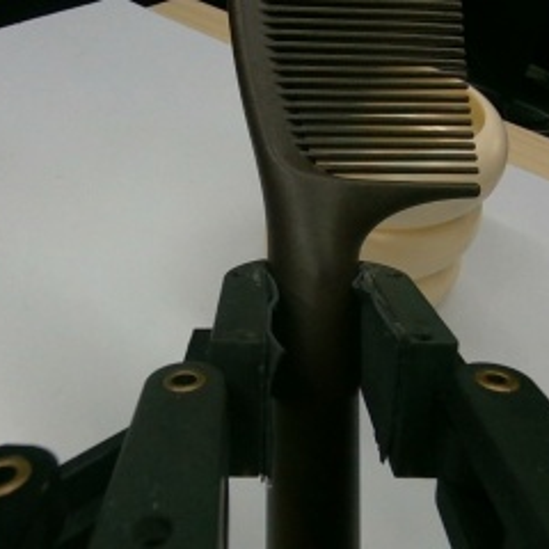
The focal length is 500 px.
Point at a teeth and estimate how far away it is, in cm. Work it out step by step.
Pixel: (367, 53)
Edge pixels: (282, 96), (464, 77)
Apparent size = √((464 − 282)² + (96 − 77)²) = 183 px
Real size ≈ 3.3 cm
Distance from the camera = focal length × real size / apparent size = 500 × 3.3 / 183 = 9.0 cm
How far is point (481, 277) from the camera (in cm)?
27.3
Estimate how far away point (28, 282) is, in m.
0.26
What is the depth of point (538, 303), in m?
0.26
